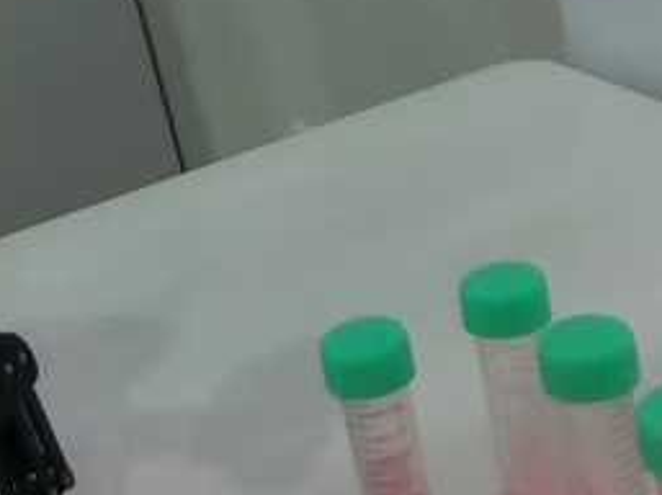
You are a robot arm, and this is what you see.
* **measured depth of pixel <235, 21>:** 184.3 cm
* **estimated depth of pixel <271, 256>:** 72.3 cm
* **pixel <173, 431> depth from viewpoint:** 59.9 cm
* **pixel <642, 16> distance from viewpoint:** 79.4 cm
